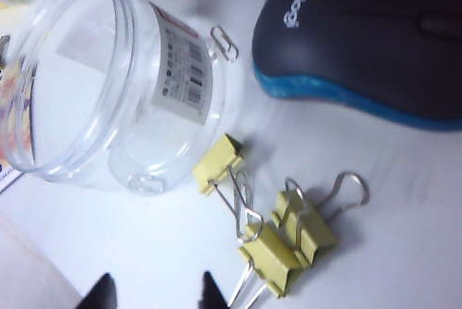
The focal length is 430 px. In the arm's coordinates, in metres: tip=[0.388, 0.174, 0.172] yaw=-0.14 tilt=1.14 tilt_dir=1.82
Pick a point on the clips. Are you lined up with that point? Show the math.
Clips: pixel (276, 239)
Spot straight below the gripper: (333, 298)
Gap right in the image ≈ -0.016 m
Gap up in the image ≈ 0.021 m
Image right, in the arm's axes = (cos(yaw), sin(yaw)) = (cos(-0.14), sin(-0.14)) = (0.990, -0.140)
Image up, in the arm's axes = (-sin(yaw), cos(yaw)) = (0.140, 0.990)
Move = gap right · image right + gap up · image up = -0.016 · (0.990, -0.140) + 0.021 · (0.140, 0.990) = (-0.013, 0.023) m
New position = tip + move = (0.388, 0.174) + (-0.013, 0.023) = (0.375, 0.197) m
Length of the move = √((-0.013)² + 0.023²) = 0.026 m
Lined up (within 0.02 m)? 0.026 ≥ 0.02, so no
